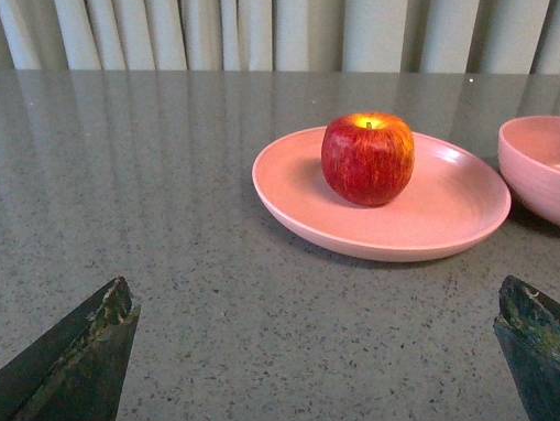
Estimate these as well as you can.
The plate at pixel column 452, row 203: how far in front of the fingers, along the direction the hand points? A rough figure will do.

0.22m.

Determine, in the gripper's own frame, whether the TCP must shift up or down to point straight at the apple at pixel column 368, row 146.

Down.

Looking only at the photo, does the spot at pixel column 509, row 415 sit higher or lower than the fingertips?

Lower.

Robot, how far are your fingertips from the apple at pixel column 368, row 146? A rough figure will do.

0.22m.

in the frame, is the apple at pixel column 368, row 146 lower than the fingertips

No.

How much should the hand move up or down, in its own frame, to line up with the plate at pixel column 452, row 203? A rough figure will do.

Down 0.11m.

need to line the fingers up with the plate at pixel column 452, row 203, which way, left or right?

Right.

